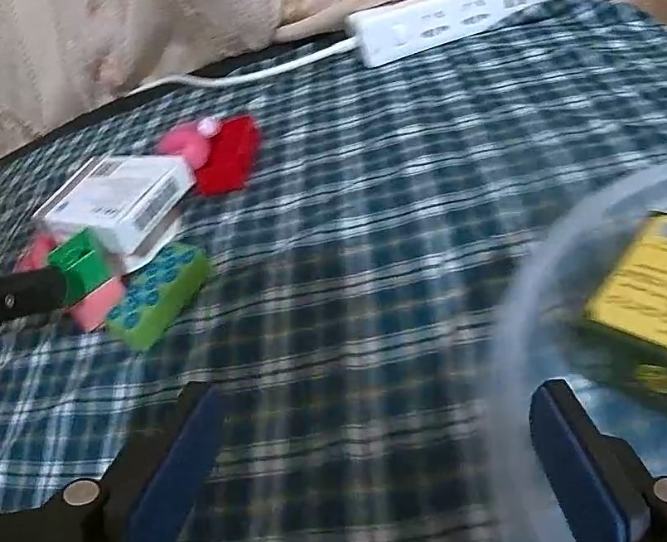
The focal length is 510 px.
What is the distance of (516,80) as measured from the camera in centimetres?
32.8

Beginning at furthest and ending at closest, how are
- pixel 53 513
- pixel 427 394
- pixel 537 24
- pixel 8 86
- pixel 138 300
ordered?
pixel 8 86
pixel 537 24
pixel 138 300
pixel 427 394
pixel 53 513

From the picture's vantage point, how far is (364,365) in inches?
7.87

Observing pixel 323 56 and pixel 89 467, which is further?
pixel 323 56

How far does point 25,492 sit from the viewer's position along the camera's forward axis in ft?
0.642

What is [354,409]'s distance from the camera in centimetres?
18.7

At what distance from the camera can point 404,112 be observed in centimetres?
33.1

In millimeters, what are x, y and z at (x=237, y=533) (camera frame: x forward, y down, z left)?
(162, 93, 35)

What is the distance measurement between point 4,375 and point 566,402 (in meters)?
0.300

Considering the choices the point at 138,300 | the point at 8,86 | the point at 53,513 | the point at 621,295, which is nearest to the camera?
the point at 53,513

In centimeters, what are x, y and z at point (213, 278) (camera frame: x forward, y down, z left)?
(26.4, 0.4, 6.3)

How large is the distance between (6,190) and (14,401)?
336 mm

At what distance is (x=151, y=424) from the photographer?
20.7 cm

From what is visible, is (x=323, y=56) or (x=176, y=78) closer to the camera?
(x=323, y=56)

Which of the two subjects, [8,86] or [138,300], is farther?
[8,86]

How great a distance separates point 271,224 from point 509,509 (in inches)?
8.14

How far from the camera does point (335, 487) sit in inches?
6.52

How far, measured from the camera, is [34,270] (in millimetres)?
203

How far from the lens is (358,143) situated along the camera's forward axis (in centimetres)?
32.0

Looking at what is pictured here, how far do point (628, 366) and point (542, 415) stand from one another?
2.50 inches

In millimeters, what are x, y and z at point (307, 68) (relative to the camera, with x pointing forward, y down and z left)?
(436, -182, 25)

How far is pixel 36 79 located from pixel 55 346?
1.353 ft

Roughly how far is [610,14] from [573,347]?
1.186 feet
